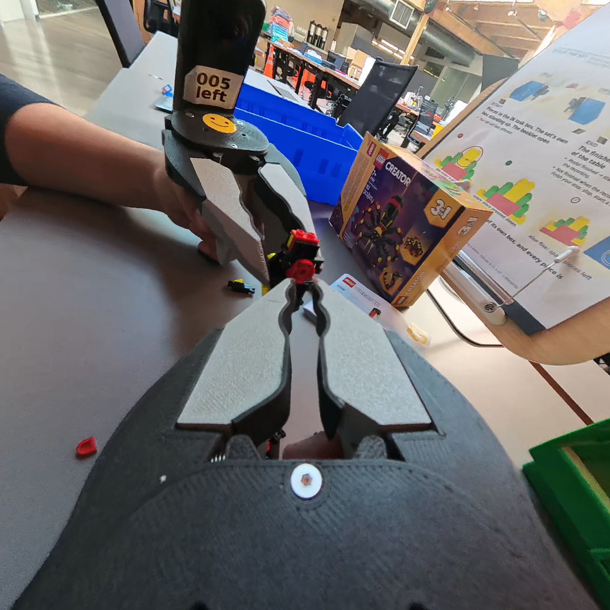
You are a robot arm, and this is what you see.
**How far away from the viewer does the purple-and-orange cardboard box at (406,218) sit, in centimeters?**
29.4 centimeters

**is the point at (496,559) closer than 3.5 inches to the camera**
Yes

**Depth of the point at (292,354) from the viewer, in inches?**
9.1 inches

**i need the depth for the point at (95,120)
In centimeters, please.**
40.7 centimeters

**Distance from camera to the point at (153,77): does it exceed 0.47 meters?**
Yes

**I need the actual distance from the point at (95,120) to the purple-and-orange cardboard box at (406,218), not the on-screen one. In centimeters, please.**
50.2 centimeters

